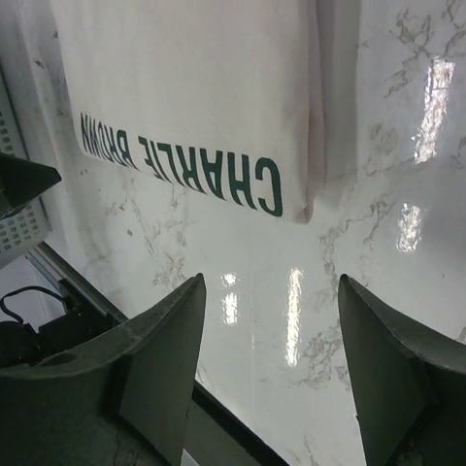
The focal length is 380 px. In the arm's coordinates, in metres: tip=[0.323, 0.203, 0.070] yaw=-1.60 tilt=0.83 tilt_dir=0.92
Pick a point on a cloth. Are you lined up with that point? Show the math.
Cloth: at (194, 92)
Spot straight below the gripper: (350, 239)
Gap right in the image ≈ -0.069 m
Gap up in the image ≈ 0.068 m
Image right, in the arm's axes = (cos(yaw), sin(yaw)) = (cos(-1.60), sin(-1.60)) = (-0.029, -1.000)
Image up, in the arm's axes = (-sin(yaw), cos(yaw)) = (1.000, -0.029)
Move = gap right · image right + gap up · image up = -0.069 · (-0.029, -1.000) + 0.068 · (1.000, -0.029) = (0.070, 0.067) m
Target = tip + move = (0.323, 0.203) + (0.070, 0.067) = (0.393, 0.270) m
Length of the move = √(0.070² + 0.067²) = 0.097 m
Lined up (within 0.02 m)? 0.097 ≥ 0.02, so no
